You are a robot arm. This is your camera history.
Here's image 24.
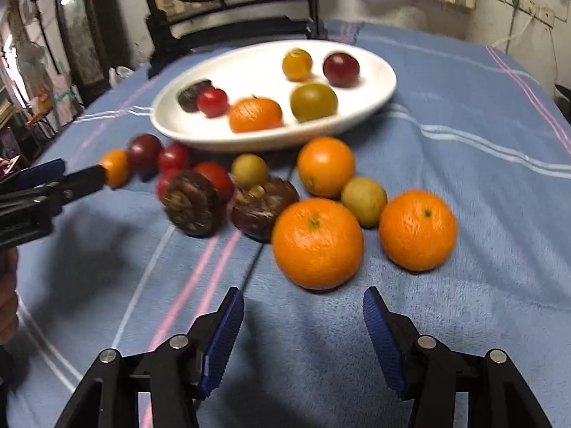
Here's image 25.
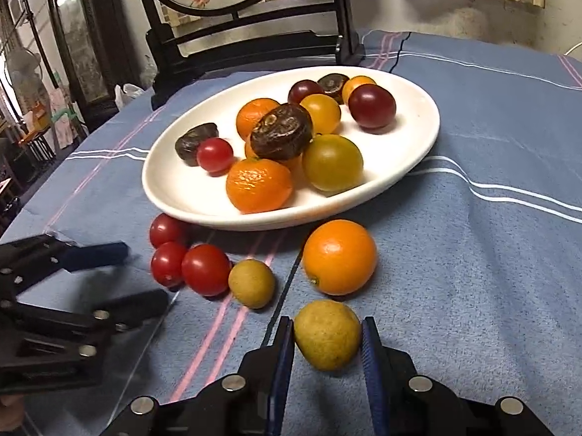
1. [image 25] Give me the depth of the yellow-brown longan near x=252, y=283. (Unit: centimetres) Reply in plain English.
The yellow-brown longan near x=252, y=283 is at a depth of 15.5 cm.
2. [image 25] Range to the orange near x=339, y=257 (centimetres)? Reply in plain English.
From where the picture was taken, the orange near x=339, y=257 is about 14.5 cm away.
